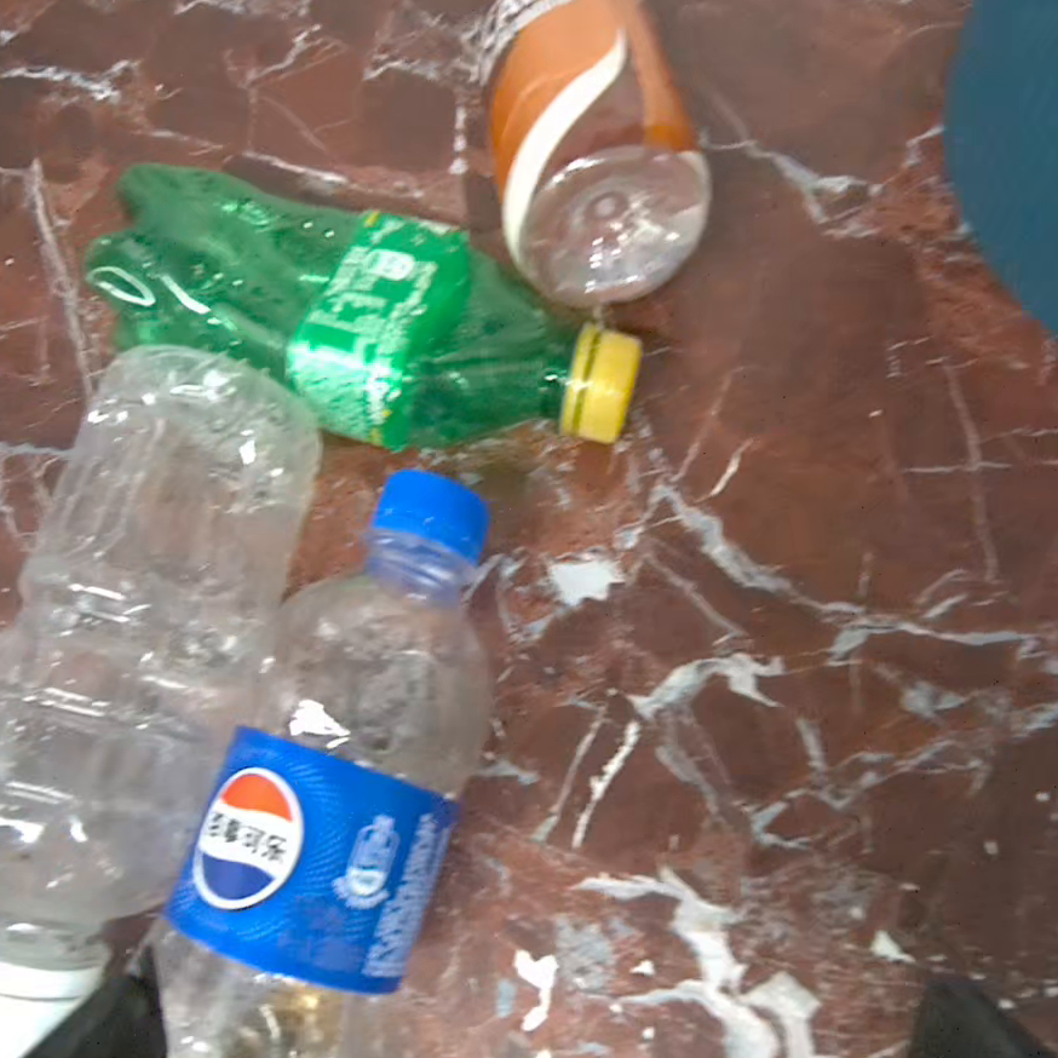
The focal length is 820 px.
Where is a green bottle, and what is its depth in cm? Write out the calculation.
Pixel: (367, 308)
Endpoints: (92, 248), (630, 395)
Apparent size = √((630 − 92)² + (395 − 248)²) = 558 px
Physical size ≈ 15.5 cm
Depth = focal length × physical size ÷ apparent size = 820 × 15.5 ÷ 558 = 22.8 cm
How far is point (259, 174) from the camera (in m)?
0.299
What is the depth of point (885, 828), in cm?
21.4
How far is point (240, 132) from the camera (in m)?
0.306
